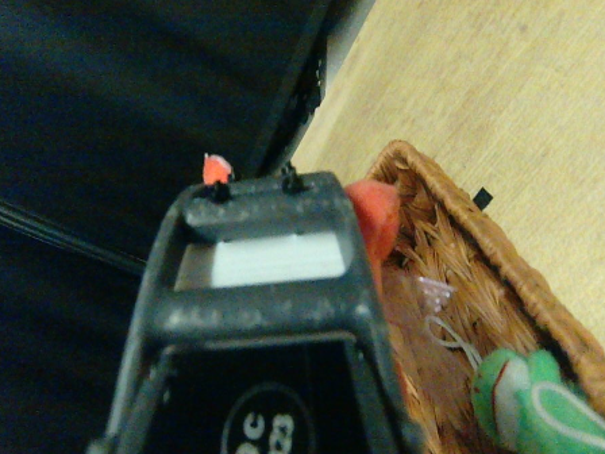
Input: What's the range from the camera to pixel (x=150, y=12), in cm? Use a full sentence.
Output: From the lens, pixel (x=150, y=12) is about 52.9 centimetres away.
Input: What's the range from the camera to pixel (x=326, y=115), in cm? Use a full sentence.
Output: From the lens, pixel (x=326, y=115) is about 63.1 centimetres away.
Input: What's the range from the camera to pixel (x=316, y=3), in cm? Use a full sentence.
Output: From the lens, pixel (x=316, y=3) is about 61.2 centimetres away.
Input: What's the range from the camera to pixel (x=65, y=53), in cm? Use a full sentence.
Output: From the lens, pixel (x=65, y=53) is about 50.8 centimetres away.
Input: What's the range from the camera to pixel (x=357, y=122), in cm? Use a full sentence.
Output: From the lens, pixel (x=357, y=122) is about 52.8 centimetres away.
